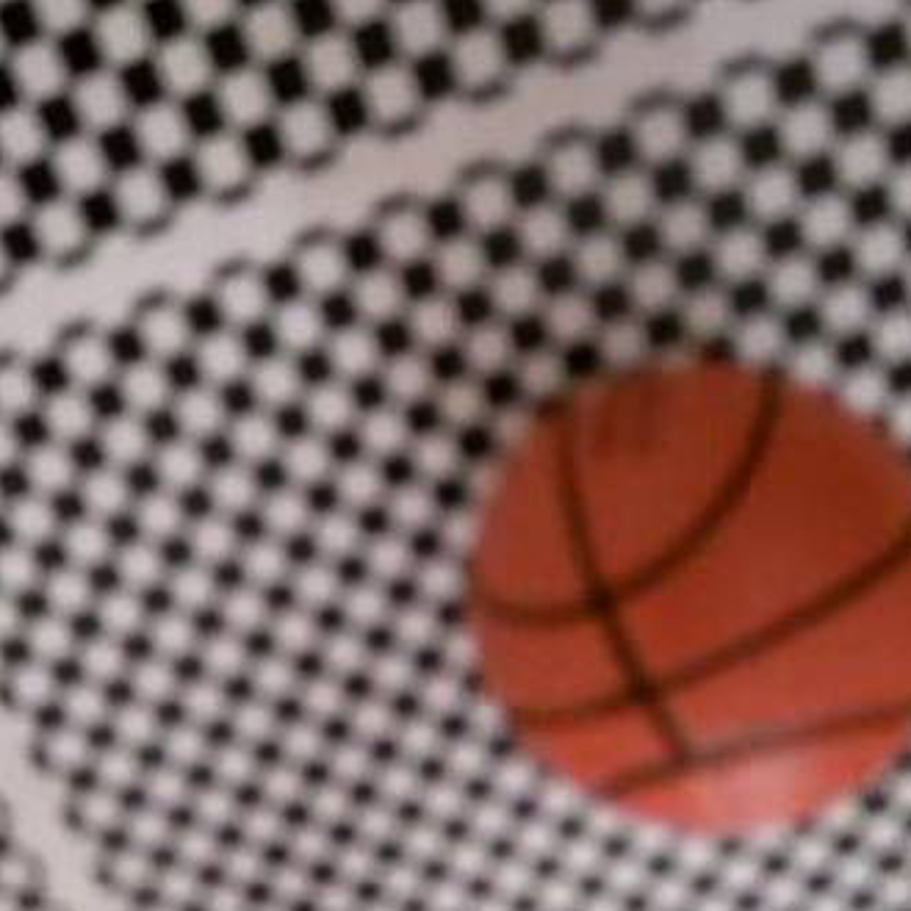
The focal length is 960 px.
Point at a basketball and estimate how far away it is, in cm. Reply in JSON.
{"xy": [707, 599], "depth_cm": 9.6}
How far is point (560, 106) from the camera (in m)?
0.133
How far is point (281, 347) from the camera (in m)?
0.143
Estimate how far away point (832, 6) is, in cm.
13.0
